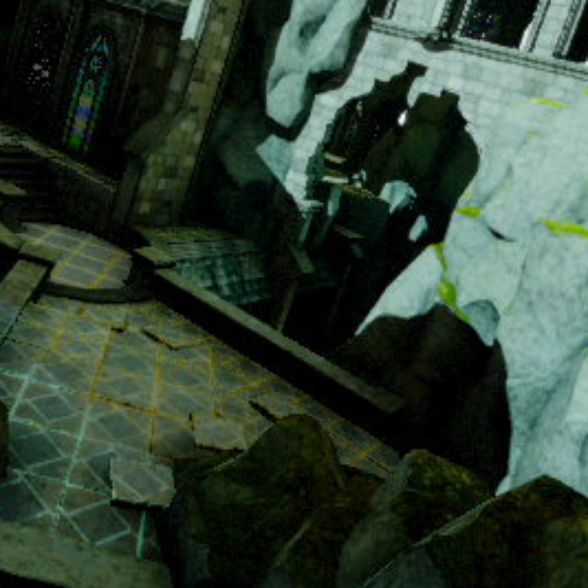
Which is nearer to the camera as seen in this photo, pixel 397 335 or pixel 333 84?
pixel 397 335

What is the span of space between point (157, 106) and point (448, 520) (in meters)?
17.2

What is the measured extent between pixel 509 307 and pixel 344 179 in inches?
944

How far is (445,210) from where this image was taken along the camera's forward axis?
38.6 m

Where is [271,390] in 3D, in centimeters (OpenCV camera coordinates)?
(-58, 205, 1658)

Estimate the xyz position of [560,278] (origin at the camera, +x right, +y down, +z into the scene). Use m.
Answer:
(4.69, -0.41, 13.67)

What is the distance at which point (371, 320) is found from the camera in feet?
58.0

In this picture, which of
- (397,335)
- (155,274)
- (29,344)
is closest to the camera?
(29,344)

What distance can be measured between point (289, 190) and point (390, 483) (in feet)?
54.8

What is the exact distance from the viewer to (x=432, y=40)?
21.4 metres

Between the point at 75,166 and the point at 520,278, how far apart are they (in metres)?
15.1

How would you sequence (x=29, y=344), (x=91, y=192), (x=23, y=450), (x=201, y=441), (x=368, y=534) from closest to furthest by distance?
(x=368, y=534) → (x=23, y=450) → (x=201, y=441) → (x=29, y=344) → (x=91, y=192)

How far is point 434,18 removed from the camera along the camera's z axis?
21.0 metres

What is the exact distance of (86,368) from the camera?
47.0 ft

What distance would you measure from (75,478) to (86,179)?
43.8ft

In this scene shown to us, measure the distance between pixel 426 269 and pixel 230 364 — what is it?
5.03 meters

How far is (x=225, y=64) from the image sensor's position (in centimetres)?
2220

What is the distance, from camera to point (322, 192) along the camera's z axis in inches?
1017

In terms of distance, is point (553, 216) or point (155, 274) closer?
point (553, 216)

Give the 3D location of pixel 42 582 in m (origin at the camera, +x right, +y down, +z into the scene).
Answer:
(-3.14, 3.48, 9.18)

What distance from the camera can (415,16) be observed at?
21.9 meters

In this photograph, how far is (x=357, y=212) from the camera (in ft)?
109

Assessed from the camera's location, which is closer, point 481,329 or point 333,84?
point 481,329
